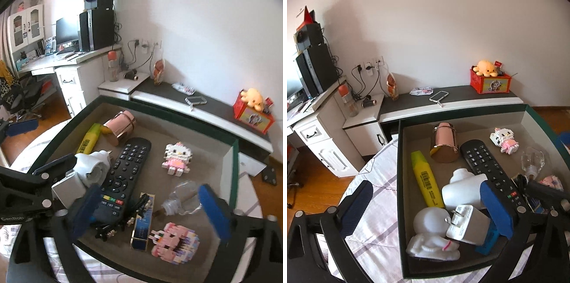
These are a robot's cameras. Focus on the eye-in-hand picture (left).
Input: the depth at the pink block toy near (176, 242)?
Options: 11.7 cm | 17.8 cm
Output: 11.7 cm
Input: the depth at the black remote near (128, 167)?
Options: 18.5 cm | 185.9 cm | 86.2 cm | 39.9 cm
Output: 18.5 cm
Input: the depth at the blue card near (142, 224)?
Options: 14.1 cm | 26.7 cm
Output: 14.1 cm
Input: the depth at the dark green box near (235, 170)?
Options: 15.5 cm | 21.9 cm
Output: 15.5 cm
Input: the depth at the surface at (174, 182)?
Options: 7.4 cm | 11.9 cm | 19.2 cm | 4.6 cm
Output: 19.2 cm
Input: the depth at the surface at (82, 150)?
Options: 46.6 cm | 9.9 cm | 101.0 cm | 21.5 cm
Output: 21.5 cm
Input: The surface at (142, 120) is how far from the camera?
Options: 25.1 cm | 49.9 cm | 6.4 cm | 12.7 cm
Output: 25.1 cm
